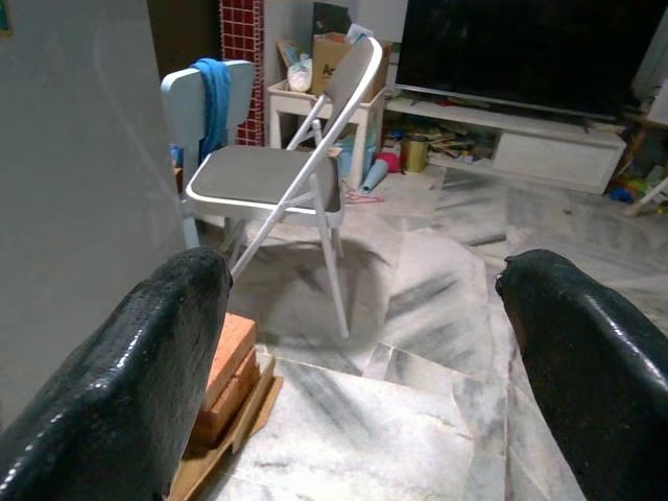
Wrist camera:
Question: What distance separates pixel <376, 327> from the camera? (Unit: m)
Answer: 1.22 m.

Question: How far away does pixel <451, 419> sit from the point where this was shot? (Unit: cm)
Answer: I'd estimate 99 cm.

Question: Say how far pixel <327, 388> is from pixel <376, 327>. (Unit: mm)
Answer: Looks like 262 mm.

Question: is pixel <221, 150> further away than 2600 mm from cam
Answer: No.

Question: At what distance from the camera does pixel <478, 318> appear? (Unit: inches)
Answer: Close to 51 in.

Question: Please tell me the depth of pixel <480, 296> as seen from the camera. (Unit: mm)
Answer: Depth: 1380 mm.

